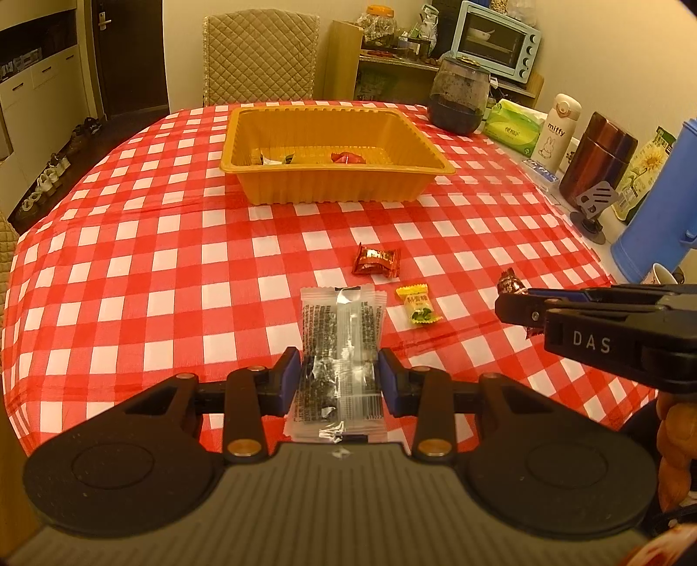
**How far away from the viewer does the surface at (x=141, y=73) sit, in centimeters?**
211.9

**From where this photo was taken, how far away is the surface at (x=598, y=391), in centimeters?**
25.1

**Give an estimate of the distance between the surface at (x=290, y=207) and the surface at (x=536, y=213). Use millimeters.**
391

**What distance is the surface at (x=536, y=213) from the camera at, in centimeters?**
45.7

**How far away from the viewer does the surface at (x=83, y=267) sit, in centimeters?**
28.1

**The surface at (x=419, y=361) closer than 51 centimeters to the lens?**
Yes

